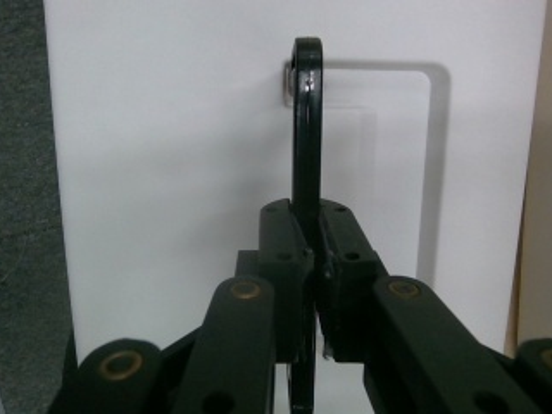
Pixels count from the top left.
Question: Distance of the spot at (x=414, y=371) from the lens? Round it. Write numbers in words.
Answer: Six centimetres.

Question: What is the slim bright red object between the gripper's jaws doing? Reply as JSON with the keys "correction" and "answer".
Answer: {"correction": "The slim object between the jaws is black, not bright red.", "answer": "It is being held by the gripper."}

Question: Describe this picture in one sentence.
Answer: A gripper holds a slim, glossy black object upright between its jaws, over a plain white surface with a shadow on it.

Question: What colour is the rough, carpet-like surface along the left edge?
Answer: Dark grey

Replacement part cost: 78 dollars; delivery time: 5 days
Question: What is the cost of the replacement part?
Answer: The replacement part costs 78 dollars.

